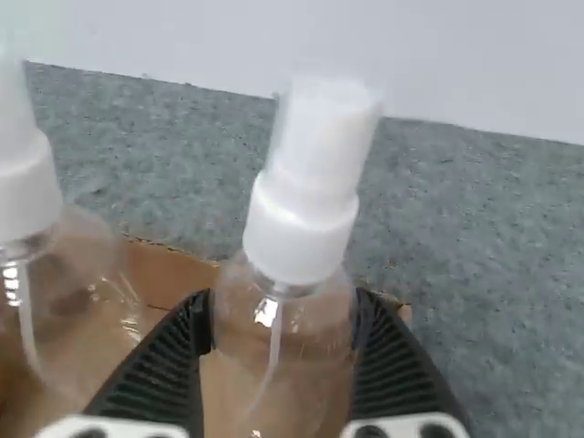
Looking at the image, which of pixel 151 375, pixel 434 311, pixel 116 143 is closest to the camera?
pixel 151 375

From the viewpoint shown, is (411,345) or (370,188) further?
(370,188)

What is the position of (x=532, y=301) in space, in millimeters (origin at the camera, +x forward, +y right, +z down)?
(260, 146, 52)

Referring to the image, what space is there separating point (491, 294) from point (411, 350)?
7.54 inches

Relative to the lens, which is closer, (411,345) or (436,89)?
(411,345)

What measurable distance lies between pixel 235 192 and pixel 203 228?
0.044 metres

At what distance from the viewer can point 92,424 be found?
0.075 meters

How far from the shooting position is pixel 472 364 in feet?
0.768

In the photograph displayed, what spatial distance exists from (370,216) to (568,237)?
14.3 cm

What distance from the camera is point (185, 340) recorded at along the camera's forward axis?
101 millimetres

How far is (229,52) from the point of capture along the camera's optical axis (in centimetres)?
38.1

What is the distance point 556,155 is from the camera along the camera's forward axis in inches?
13.64

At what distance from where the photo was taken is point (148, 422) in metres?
0.078

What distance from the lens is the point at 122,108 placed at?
0.375 meters

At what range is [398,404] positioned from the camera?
0.083m

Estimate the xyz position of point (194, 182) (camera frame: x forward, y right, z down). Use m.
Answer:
(0.336, -0.086, -0.031)

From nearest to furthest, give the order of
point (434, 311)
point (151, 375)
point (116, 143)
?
1. point (151, 375)
2. point (434, 311)
3. point (116, 143)

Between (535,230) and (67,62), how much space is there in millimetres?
436

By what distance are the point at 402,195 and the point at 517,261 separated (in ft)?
0.294

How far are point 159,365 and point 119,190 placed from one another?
0.263 metres

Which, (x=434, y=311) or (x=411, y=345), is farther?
(x=434, y=311)

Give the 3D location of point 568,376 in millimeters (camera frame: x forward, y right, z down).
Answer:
(234, 153, 89)

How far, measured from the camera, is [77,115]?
1.196 ft
